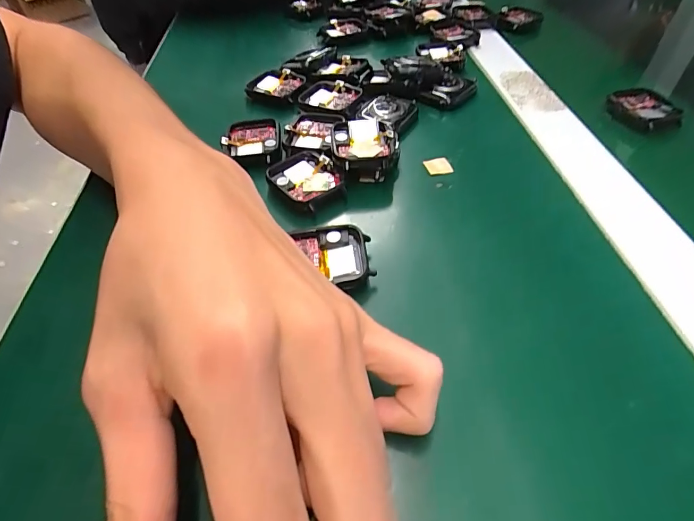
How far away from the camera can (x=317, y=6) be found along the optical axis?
45.5cm

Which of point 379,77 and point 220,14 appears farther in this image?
point 220,14

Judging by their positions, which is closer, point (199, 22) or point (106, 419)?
point (106, 419)

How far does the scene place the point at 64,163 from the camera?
153.4 centimetres

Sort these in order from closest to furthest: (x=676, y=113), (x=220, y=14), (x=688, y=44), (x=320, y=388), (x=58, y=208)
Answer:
(x=320, y=388) < (x=676, y=113) < (x=220, y=14) < (x=688, y=44) < (x=58, y=208)

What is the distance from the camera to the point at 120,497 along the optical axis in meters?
0.11

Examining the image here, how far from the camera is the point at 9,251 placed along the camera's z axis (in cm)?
125.0

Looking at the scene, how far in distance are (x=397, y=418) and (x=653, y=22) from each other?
147.9cm

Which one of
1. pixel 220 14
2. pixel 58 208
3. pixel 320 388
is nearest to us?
pixel 320 388

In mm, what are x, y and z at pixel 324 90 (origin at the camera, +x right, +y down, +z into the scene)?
(-17, -130, 310)

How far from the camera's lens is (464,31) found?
1.246 ft

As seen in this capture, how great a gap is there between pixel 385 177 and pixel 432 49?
17.5cm

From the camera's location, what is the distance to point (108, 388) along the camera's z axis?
11.7 cm

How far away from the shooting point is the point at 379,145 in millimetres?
245

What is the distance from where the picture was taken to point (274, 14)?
44.2 centimetres

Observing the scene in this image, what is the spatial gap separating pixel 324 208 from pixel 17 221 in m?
1.67

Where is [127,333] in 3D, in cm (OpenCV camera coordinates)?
(-6.4, 2.1, 11.7)

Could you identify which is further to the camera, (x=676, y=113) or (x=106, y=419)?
(x=676, y=113)

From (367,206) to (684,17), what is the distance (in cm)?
71.1

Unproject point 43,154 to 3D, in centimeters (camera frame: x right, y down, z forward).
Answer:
(-122.9, -42.8, 164.0)

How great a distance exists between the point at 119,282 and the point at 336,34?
0.37 meters

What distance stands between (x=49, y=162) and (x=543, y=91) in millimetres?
1847

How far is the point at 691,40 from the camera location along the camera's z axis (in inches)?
25.74
